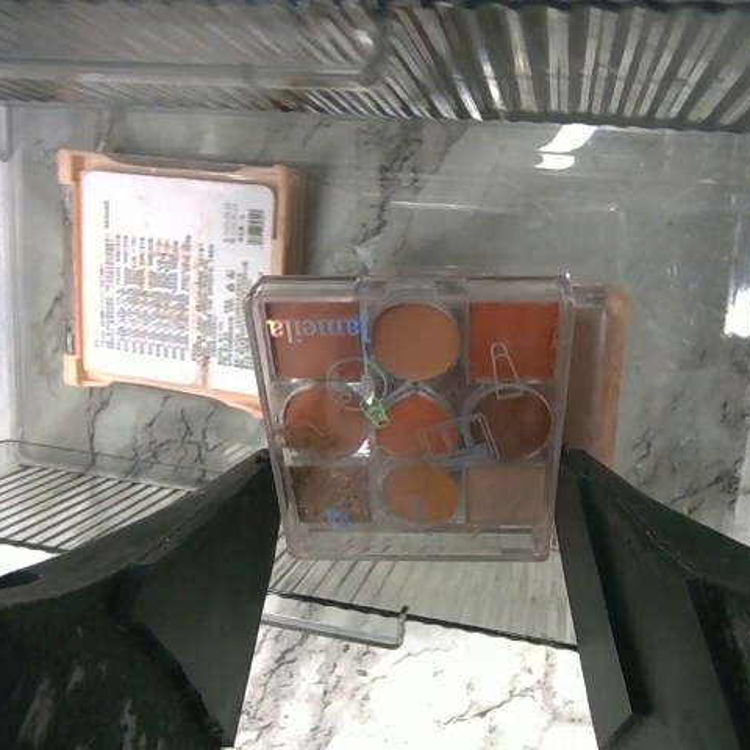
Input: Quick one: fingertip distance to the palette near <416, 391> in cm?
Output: About 2.0 centimeters.
